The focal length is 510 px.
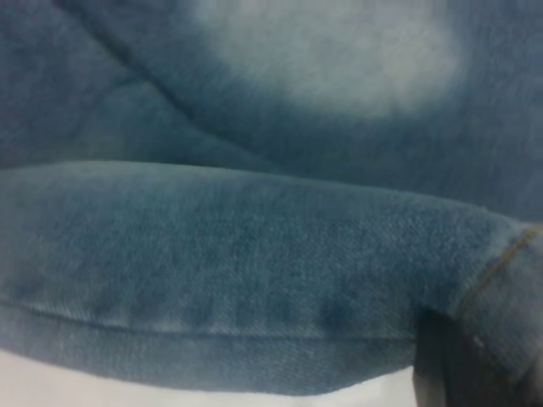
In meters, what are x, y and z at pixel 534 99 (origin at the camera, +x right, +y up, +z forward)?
(0.152, 0.062, 0.295)

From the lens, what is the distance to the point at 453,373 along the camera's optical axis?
95 millimetres

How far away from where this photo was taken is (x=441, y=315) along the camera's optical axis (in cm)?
12.0

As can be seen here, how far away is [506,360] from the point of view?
11.1 centimetres

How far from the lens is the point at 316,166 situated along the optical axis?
0.298 metres

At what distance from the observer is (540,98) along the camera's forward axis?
0.294 metres

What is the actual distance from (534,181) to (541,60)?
0.237 ft

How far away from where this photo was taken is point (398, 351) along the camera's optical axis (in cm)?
12.4

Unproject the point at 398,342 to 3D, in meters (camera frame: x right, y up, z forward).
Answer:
(0.031, -0.032, 0.123)

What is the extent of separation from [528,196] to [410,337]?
0.201 m

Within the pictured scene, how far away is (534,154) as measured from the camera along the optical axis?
289 millimetres

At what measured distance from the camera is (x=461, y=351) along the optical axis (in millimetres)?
103

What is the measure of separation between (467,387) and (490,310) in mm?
31

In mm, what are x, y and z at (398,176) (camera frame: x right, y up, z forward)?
(74, 18, 293)

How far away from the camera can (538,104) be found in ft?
0.965
